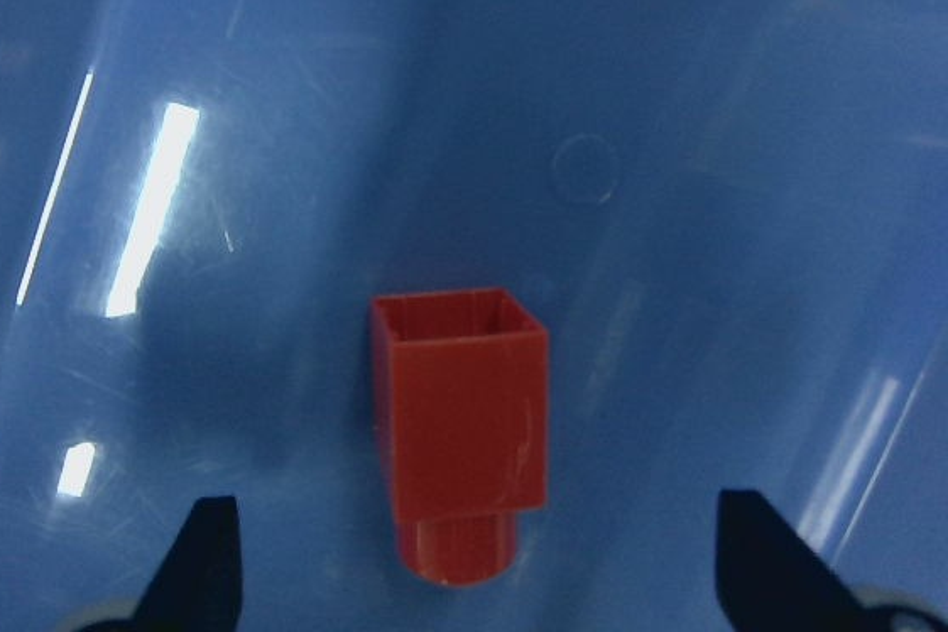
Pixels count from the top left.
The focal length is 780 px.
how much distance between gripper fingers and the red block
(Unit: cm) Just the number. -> 2.2
